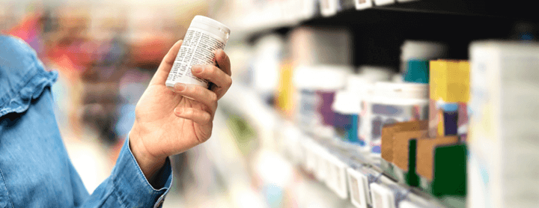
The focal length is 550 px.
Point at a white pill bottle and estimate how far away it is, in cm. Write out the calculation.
Position in the image: (198, 50)
Opposite edges: (173, 88), (216, 21)
Size in the image = √((216 − 173)² + (88 − 21)²) = 80 px
Actual size ≈ 9.5 cm
Distance = focal length × actual size ÷ size in the image = 550 × 9.5 ÷ 80 = 65.3 cm
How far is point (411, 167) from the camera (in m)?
0.580
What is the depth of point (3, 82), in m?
0.730
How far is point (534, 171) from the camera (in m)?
0.438
